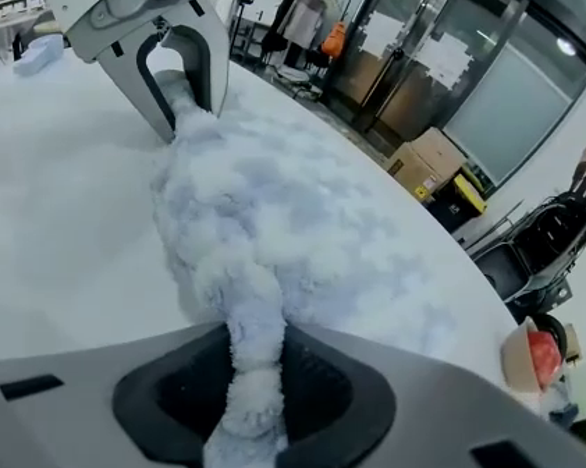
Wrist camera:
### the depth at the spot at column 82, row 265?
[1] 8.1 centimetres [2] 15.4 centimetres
1

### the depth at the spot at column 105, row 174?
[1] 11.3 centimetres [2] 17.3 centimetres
1

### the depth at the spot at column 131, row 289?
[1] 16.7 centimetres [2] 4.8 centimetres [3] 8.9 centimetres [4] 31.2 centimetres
3

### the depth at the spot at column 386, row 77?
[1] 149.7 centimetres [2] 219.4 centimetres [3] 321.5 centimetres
2

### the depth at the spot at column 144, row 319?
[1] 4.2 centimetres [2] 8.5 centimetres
2

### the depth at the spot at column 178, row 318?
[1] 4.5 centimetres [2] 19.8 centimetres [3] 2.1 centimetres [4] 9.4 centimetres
4

